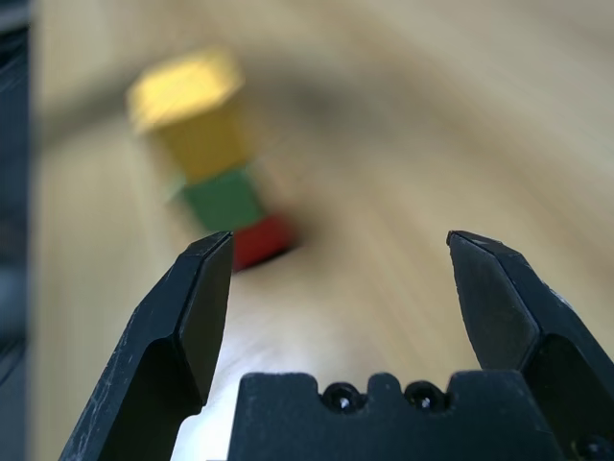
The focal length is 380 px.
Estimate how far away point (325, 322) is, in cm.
21.1
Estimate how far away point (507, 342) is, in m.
0.087
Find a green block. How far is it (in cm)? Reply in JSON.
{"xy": [224, 202], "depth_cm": 19.7}
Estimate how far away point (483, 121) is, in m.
0.293
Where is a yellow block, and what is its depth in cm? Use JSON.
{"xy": [184, 103], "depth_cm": 15.7}
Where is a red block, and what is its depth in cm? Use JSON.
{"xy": [261, 240], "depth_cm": 22.8}
